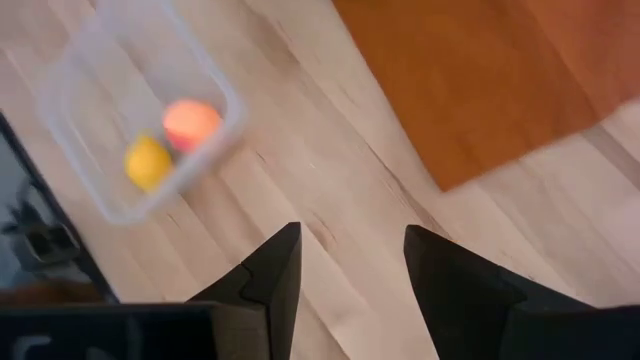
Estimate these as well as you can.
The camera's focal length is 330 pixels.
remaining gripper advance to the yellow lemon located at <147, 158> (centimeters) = 21
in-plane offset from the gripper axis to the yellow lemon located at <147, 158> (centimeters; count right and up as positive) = -18, -3
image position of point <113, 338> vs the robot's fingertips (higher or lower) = lower
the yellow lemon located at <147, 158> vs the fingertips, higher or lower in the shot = higher
